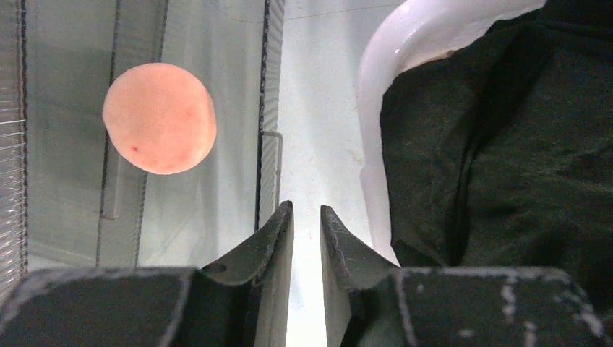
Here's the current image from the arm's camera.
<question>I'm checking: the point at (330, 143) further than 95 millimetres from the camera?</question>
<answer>yes</answer>
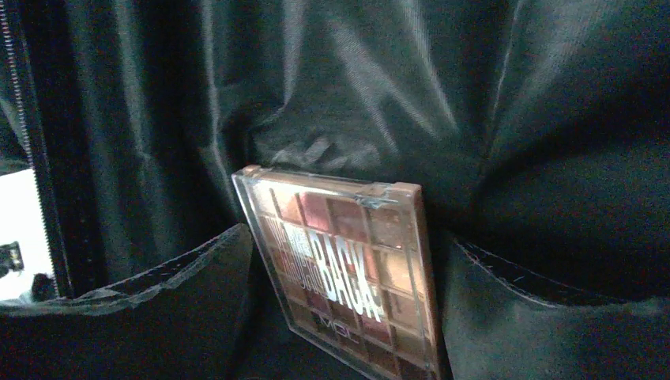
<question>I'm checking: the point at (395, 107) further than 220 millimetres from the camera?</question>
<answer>no</answer>
